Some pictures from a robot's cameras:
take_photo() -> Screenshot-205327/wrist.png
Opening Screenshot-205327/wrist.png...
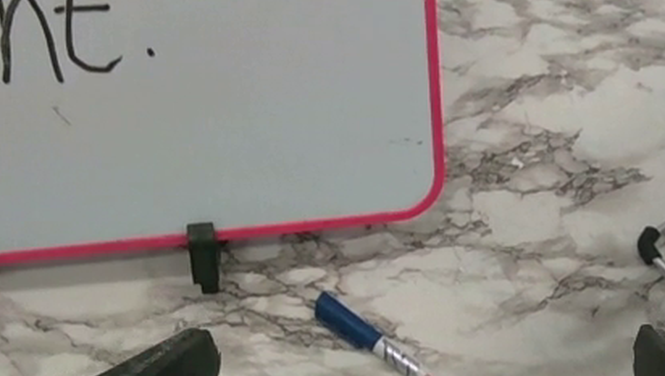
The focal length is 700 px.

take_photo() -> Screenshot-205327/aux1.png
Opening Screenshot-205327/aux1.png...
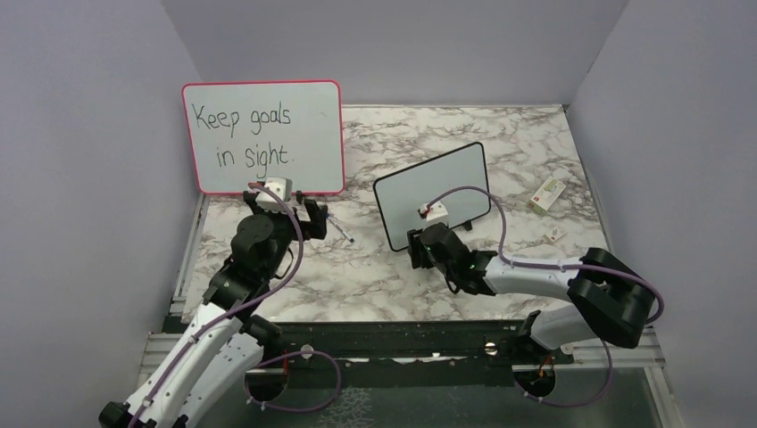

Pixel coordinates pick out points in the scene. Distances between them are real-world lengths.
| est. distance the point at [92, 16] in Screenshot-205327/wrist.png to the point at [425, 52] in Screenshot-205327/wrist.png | 15 cm |
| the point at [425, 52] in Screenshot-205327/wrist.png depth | 36 cm |
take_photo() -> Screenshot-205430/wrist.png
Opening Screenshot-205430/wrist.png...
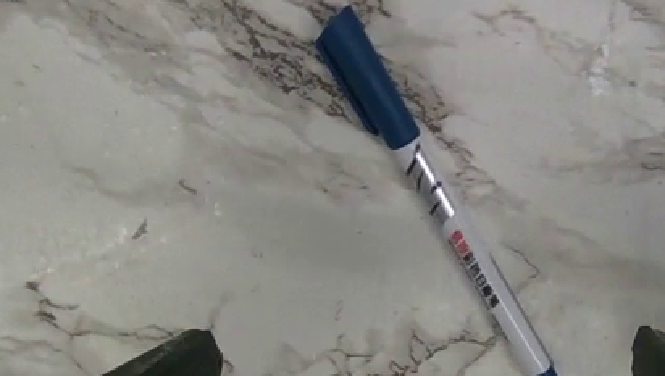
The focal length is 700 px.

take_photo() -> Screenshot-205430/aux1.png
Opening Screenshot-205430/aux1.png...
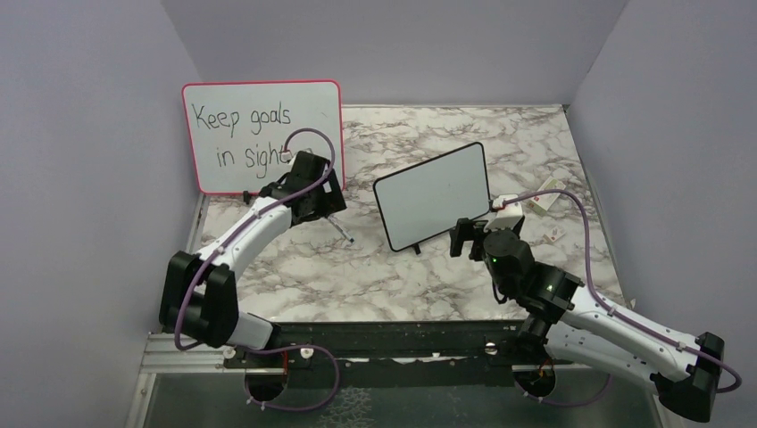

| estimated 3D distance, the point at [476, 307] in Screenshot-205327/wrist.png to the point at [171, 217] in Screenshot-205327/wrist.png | 17 cm |
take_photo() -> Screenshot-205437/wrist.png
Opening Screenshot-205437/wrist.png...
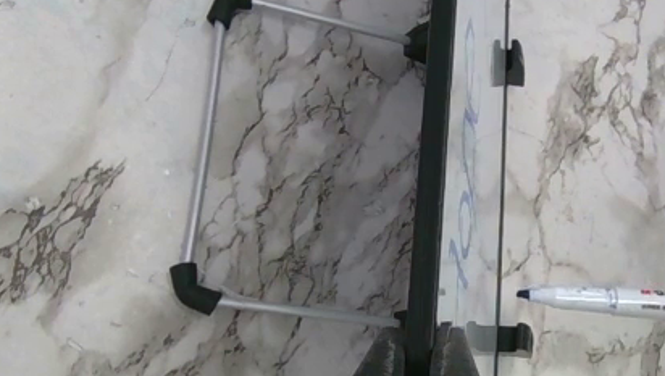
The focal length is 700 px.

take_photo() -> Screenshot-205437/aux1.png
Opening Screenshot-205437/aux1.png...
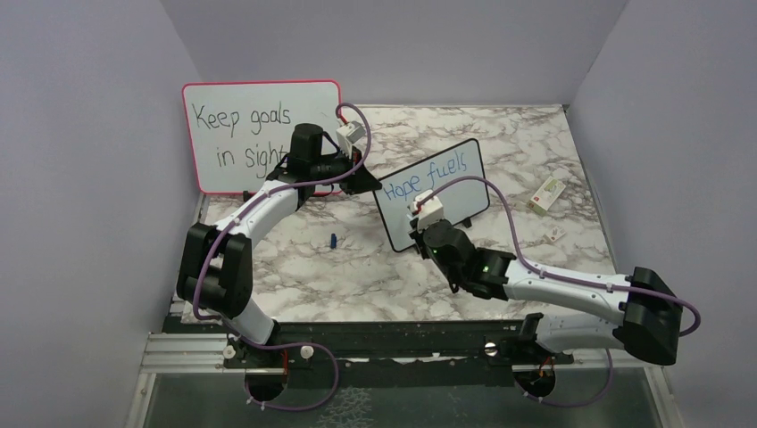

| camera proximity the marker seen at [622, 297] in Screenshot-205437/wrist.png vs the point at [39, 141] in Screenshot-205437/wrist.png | The marker seen at [622, 297] in Screenshot-205437/wrist.png |
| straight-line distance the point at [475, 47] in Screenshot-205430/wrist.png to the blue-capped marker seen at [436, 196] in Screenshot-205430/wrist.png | 5 cm |
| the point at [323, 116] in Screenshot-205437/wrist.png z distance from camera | 36 cm |
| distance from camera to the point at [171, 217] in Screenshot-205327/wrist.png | 37 cm |
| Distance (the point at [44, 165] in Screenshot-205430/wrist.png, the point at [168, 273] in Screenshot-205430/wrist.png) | 5 cm |
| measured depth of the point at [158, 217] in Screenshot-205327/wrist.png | 37 cm |
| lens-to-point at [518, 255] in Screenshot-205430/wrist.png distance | 23 cm |
